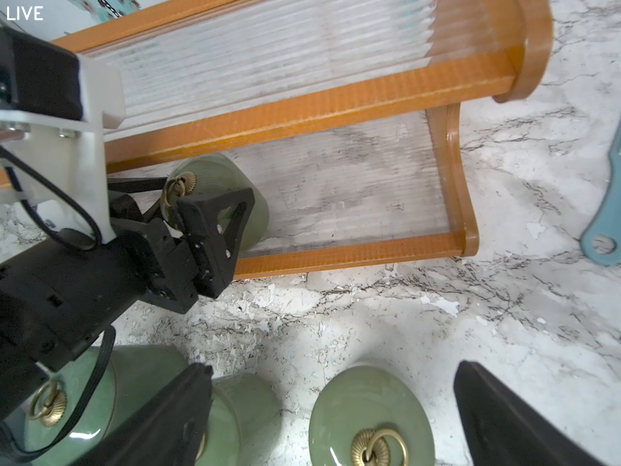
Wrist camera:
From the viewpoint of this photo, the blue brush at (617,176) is 22.2 centimetres away.
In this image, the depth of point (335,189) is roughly 29.9 centimetres.
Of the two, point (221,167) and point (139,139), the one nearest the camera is point (139,139).
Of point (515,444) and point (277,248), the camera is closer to point (515,444).
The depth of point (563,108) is 25.7 centimetres.
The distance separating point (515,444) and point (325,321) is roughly 20.1 centimetres.
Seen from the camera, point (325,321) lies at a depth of 25.8 centimetres.
